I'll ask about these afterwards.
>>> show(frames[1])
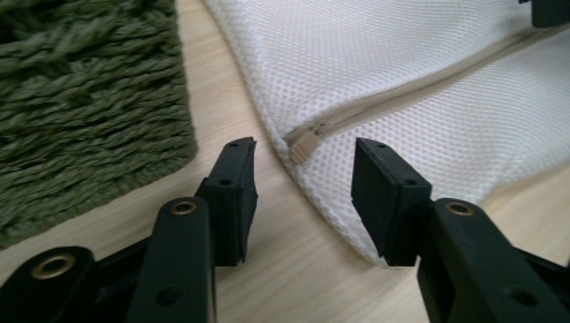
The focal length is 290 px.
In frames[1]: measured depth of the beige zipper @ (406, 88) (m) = 0.178
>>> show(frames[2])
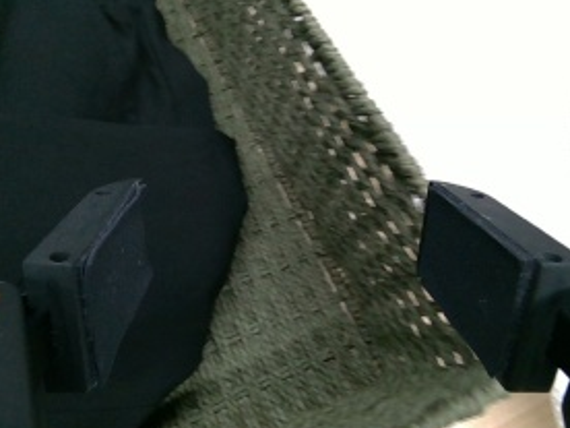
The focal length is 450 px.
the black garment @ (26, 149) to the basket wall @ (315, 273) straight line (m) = 0.156
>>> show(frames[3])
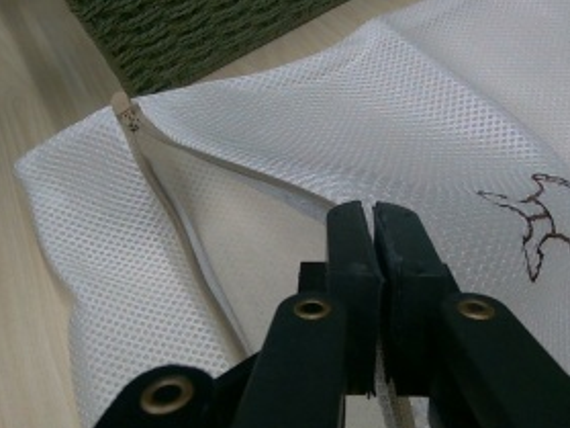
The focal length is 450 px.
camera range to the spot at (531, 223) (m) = 0.210
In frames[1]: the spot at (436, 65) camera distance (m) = 0.194
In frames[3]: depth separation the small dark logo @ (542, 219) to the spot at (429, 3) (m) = 0.103
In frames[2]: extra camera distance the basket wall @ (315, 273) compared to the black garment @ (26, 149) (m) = 0.075
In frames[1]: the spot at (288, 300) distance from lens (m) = 0.128
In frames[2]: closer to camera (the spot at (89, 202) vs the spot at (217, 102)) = spot at (89, 202)
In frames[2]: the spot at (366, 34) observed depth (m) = 0.329
